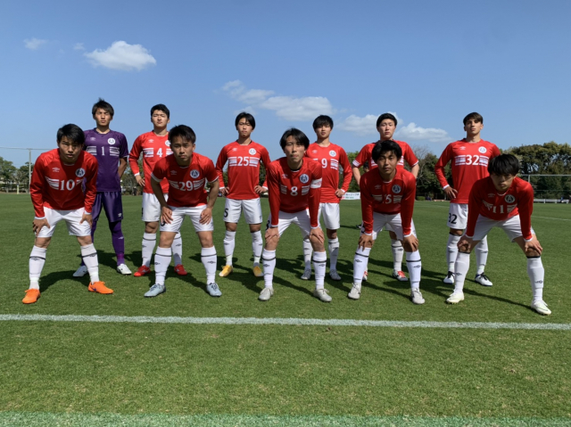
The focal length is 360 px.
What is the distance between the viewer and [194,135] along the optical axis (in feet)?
14.0

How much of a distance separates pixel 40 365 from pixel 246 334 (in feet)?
5.05

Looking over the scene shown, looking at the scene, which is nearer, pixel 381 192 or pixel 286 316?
pixel 286 316

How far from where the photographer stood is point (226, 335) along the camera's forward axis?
3191 mm

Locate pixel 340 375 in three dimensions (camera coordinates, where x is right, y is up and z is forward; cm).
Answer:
(38, -114, 254)

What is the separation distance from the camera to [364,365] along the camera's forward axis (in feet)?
8.80

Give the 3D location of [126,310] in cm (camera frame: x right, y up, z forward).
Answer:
(-167, -102, 380)

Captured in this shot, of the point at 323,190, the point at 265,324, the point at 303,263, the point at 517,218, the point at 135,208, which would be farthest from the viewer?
the point at 135,208

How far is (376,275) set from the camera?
566 centimetres

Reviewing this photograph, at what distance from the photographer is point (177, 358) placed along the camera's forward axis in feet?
9.00

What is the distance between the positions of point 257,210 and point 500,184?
3.20 meters

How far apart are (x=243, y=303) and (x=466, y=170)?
3.65 meters

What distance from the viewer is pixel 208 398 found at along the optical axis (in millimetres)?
2225

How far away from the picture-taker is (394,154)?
4078 mm

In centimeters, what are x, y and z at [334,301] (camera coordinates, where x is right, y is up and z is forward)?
(57, -104, 427)

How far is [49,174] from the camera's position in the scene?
4.18 meters

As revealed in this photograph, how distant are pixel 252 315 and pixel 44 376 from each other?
71.9 inches

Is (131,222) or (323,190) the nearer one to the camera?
(323,190)

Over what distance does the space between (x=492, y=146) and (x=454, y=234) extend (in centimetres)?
137

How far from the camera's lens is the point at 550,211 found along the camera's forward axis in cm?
2189

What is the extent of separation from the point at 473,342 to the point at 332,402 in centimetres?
160

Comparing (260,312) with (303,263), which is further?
(303,263)

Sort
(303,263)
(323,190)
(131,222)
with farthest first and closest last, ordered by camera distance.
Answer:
(131,222)
(303,263)
(323,190)
